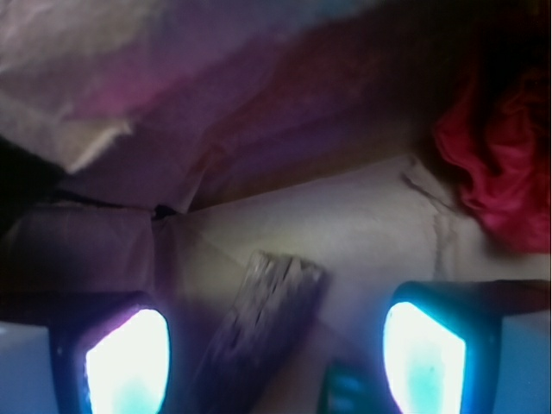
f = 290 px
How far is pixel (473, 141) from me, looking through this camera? Around 8.3 cm.
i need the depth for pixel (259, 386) I'd estimate 9.9 cm.
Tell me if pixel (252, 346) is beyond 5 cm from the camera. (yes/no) yes
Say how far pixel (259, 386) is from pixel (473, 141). ~10.8 cm
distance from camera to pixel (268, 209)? 11.6 cm from the camera.
